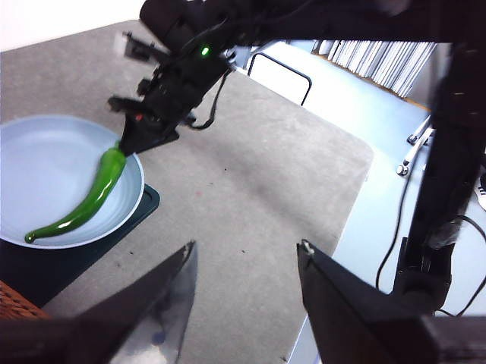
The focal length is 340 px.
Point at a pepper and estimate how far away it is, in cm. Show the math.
Position in the image: (87, 201)
Edges: (48, 237), (125, 156)
Size in pixels = sqrt((125 - 48)**2 + (237 - 156)**2) = 112 px
Real size ~ 14.2 cm
Depth = focal length * real size / size in pixels = 340 * 14.2 / 112 = 43.1 cm
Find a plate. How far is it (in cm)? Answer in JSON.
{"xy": [54, 166], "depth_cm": 48.4}
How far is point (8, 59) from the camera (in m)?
0.710
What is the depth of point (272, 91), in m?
0.955
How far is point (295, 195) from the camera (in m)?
0.680
